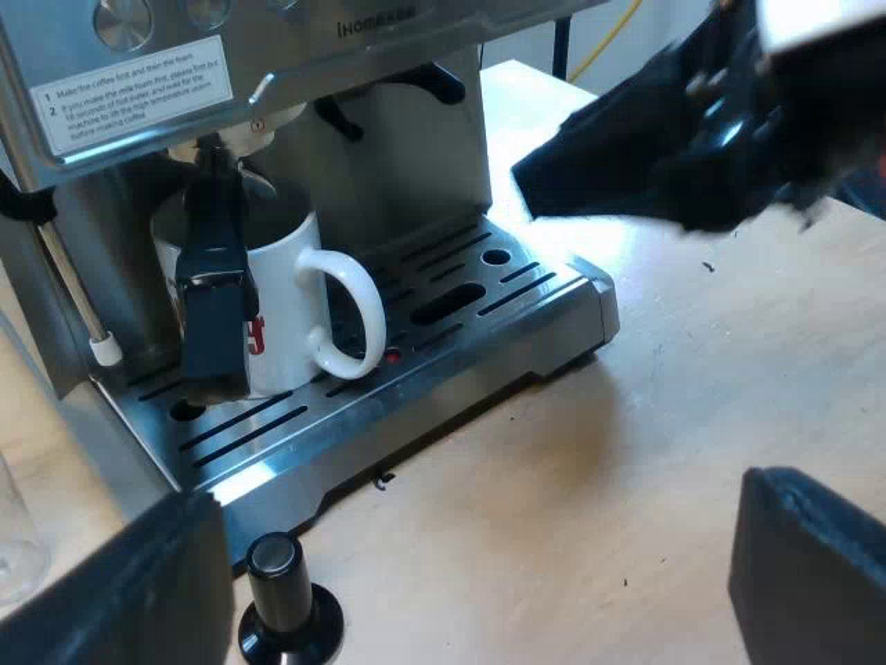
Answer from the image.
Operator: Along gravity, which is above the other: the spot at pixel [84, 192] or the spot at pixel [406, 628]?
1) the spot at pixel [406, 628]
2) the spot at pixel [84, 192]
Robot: 2
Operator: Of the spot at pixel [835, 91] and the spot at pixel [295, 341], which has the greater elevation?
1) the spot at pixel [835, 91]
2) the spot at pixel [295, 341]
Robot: 1
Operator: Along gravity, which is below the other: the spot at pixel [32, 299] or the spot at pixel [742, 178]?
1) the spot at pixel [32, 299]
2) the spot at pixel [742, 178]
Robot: 1
